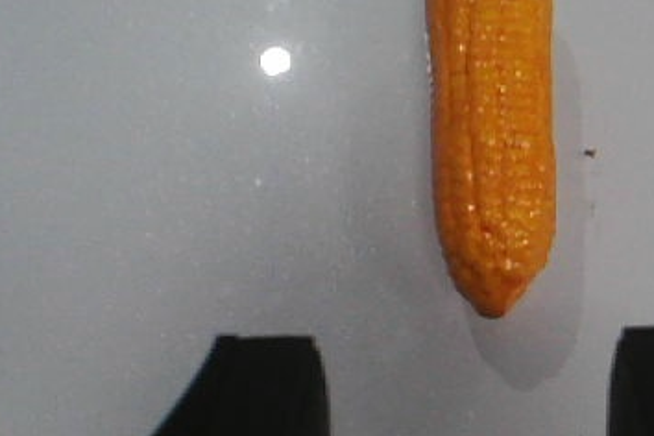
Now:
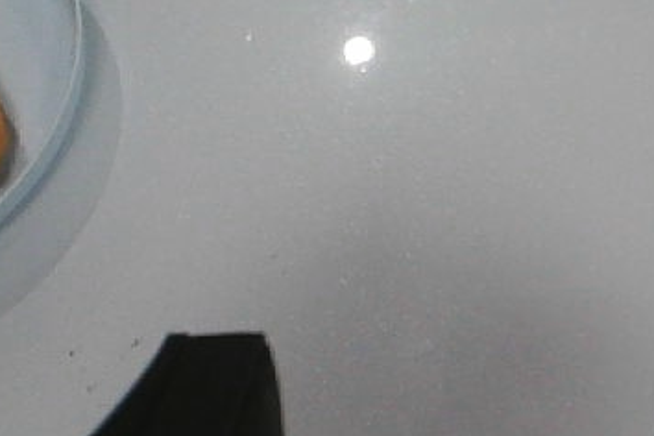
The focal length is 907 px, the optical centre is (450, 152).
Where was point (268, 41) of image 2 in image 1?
[154, 28]
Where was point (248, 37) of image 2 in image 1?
[132, 23]
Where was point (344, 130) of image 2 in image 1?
[235, 122]
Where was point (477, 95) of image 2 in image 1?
[380, 87]
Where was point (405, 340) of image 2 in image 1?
hidden
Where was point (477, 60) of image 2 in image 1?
[381, 51]
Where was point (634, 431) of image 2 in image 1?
out of view
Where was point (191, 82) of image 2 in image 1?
[65, 69]
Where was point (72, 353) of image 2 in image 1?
out of view
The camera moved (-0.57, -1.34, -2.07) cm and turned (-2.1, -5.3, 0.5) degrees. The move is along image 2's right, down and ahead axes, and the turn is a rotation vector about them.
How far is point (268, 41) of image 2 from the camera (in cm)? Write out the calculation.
Same point in image 1: (154, 28)
Lens distortion: small
Corrected for the turn = (154, 28) rotated by (2.1, 5.3, -0.5) degrees = (242, 0)
Disparity in y = 0 - 41 = -41 px
Pixels from centre = 0 - 152 = -152 px
Depth = (focal length · move down - pixels from centre · move ahead) / disparity = (907 · (-1.34) - (-152) · (-2.07)) / (-41) = (-1215.38 - 314.64) / (-41) = -1530.02 / (-41) = 37.3 cm
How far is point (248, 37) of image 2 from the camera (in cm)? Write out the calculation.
Same point in image 1: (132, 23)
Lens distortion: small
Corrected for the turn = (132, 23) rotated by (2.1, 5.3, -0.5) degrees = (221, -5)
Disparity in y = -5 - 37 = -42 px
Pixels from centre = -5 - 152 = -157 px
Depth = (focal length · move down - pixels from centre · move ahead) / disparity = (907 · (-1.34) - (-157) · (-2.07)) / (-42) = (-1215.38 - 324.99) / (-42) = -1540.37 / (-42) = 36.7 cm
